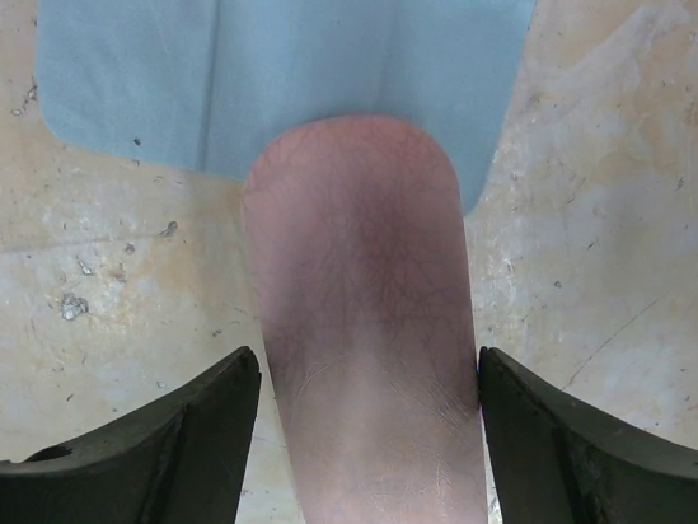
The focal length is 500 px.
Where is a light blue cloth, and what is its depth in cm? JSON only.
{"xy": [284, 79], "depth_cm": 14.7}
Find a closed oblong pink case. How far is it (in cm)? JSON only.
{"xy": [365, 373], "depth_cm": 13.8}
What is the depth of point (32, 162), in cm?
15.0
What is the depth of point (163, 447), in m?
0.082
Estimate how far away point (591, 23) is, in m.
0.146
